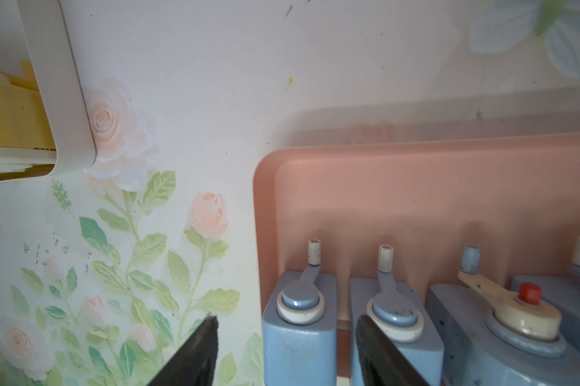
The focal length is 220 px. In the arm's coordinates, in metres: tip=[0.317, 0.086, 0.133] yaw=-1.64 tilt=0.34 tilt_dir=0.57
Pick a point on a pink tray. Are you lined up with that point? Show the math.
Pink tray: at (506, 195)
Going straight down, the gripper lands at: (314, 232)
Offset right in the image: about 0.153 m
Offset up in the image: about 0.040 m
Image right, in the arm's axes = (cos(yaw), sin(yaw)) = (cos(-1.64), sin(-1.64)) = (-0.069, -0.998)
Image up, in the arm's axes = (-sin(yaw), cos(yaw)) = (0.998, -0.069)
Move = offset right * image right + offset up * image up = 0.153 * (-0.069, -0.998) + 0.040 * (0.998, -0.069) = (0.029, -0.155) m
Goal = tip + move = (0.317, 0.086) + (0.029, -0.155) = (0.346, -0.069) m
Distance to move = sqrt(0.029^2 + (-0.155)^2) = 0.158 m
Lined up (within 0.02 m)? 0.158 >= 0.02, so no
